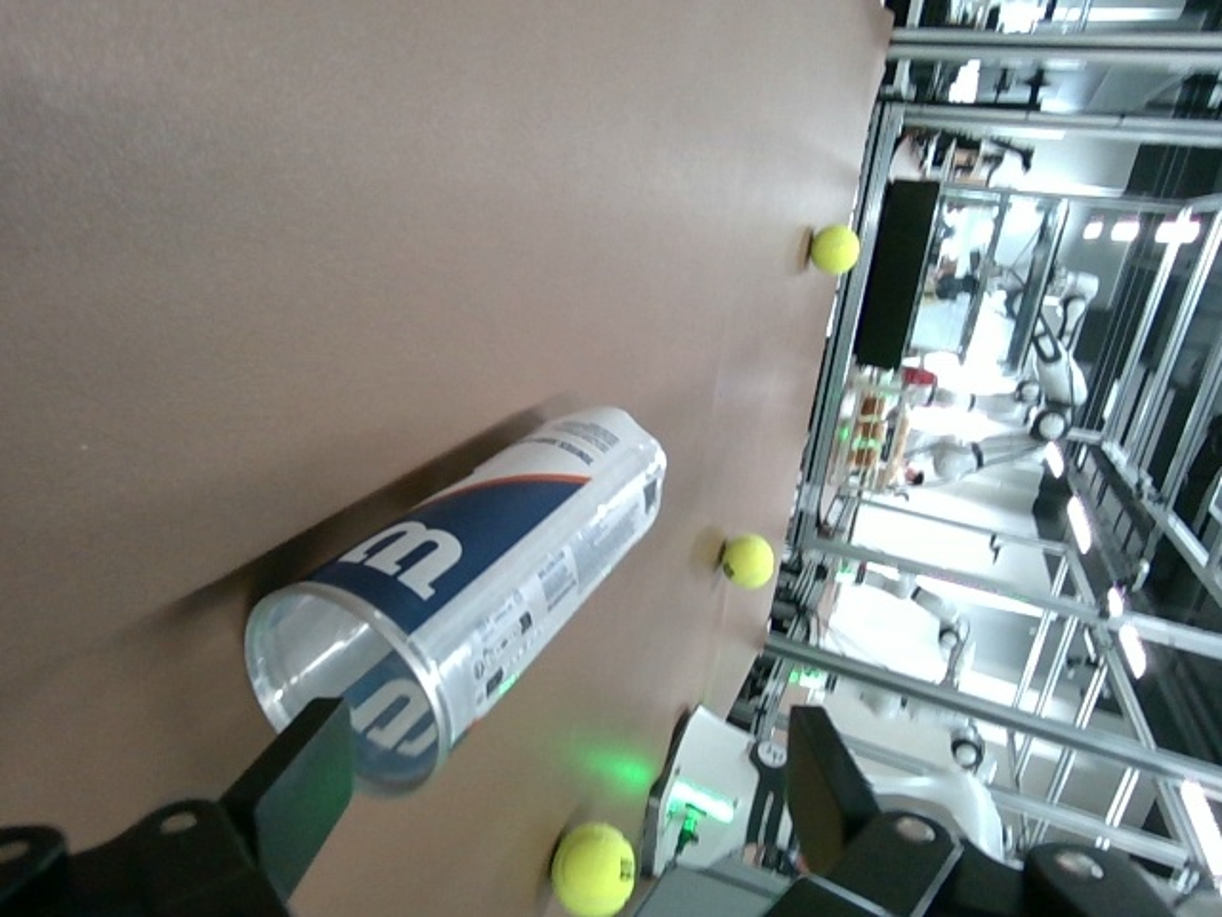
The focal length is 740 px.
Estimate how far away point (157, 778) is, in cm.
21.8
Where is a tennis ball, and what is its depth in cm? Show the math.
Position in the image: (596, 860)
Edge pixels: (550, 870), (634, 870)
Apparent span = 634 − 550 = 84 px
Actual span ≈ 6.6 cm
Depth = focal length × actual span ÷ apparent span = 740 × 6.6 ÷ 84 = 58.1 cm
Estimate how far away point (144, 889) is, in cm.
9.3
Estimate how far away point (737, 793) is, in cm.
89.5
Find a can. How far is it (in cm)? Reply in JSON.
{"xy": [426, 619], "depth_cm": 22.8}
